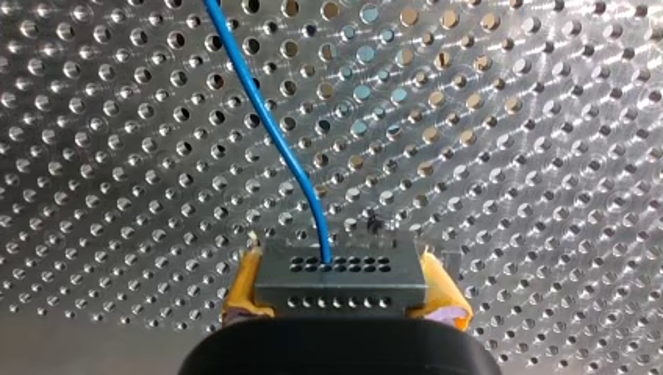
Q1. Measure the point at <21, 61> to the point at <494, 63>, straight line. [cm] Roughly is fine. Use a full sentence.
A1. As the crow flies, the point at <21, 61> to the point at <494, 63> is 26 cm.

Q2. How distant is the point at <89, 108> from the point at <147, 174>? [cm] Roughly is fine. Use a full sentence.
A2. A straight line from the point at <147, 174> to the point at <89, 108> would be 5 cm long.

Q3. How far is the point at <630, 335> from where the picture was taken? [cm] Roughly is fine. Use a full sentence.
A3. From the viewpoint of this photo, the point at <630, 335> is 31 cm away.

